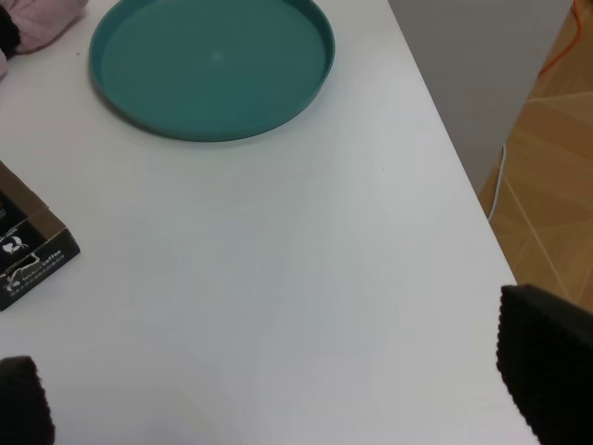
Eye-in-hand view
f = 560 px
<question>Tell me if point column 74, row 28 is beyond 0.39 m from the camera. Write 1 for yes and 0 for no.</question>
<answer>1</answer>
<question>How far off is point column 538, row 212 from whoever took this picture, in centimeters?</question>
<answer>Roughly 135.6 cm.</answer>
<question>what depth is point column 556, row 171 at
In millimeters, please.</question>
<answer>Close to 1423 mm.</answer>
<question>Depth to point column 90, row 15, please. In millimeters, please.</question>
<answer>The camera is 500 mm from point column 90, row 15.</answer>
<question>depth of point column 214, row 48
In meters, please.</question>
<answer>The depth is 0.474 m.</answer>
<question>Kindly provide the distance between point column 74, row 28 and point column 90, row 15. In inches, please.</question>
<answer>Estimated: 0.9 in.</answer>
